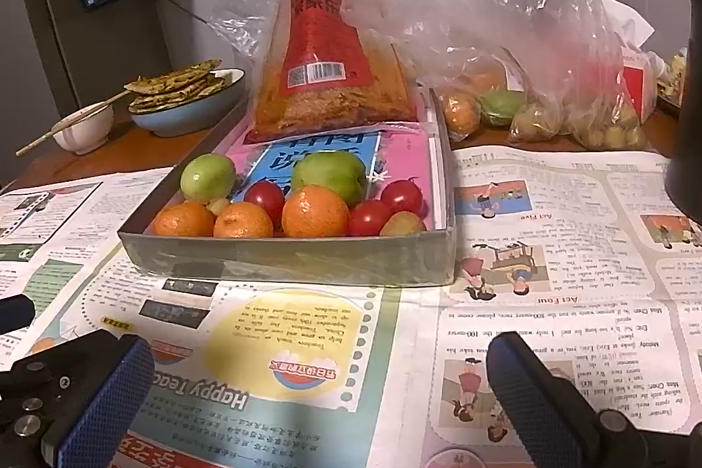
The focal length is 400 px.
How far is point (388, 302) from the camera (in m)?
0.22
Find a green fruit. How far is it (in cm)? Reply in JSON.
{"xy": [339, 171], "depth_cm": 26.9}
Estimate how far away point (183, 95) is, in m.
0.52
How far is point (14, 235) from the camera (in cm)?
37.6
